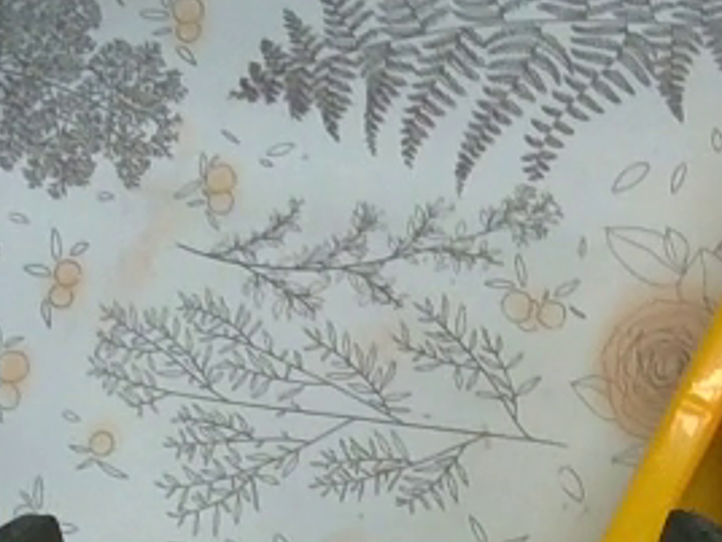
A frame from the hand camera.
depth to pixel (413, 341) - 32.2 cm
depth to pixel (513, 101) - 33.0 cm
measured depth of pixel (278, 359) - 33.2 cm
